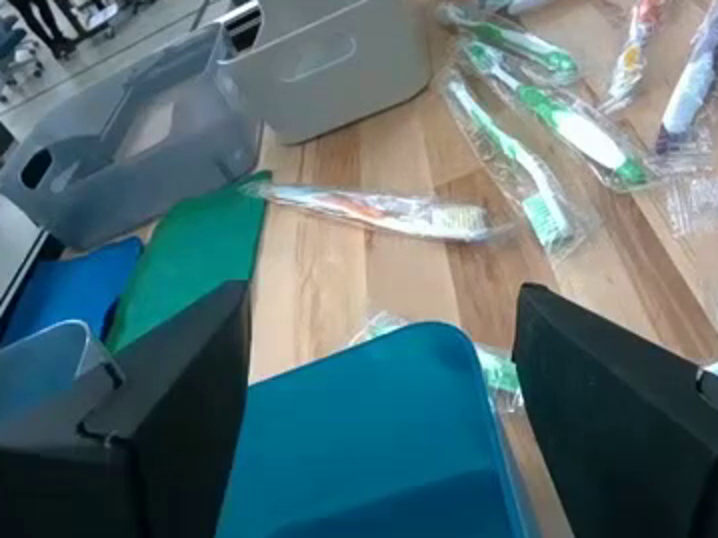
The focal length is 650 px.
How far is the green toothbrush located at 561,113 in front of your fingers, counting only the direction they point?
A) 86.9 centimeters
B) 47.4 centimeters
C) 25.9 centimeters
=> C)
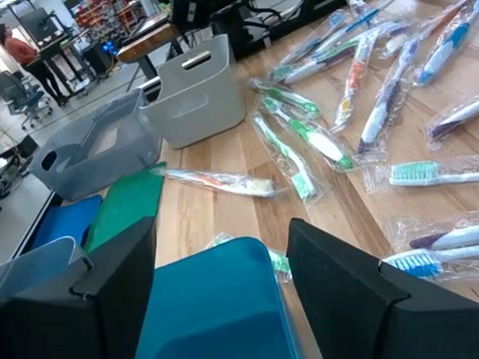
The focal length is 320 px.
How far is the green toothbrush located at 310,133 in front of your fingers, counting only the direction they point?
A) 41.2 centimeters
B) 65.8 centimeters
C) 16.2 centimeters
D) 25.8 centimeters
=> D)
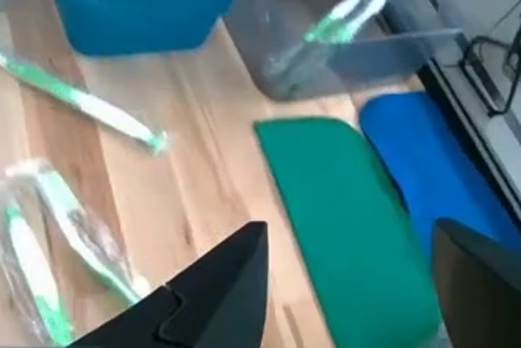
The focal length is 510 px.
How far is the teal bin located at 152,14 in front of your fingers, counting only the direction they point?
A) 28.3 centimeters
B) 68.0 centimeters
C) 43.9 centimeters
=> A)
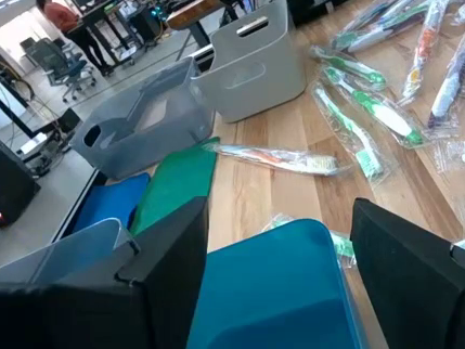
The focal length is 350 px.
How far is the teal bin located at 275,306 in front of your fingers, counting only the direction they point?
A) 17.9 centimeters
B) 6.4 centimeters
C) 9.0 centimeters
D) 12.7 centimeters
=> C)
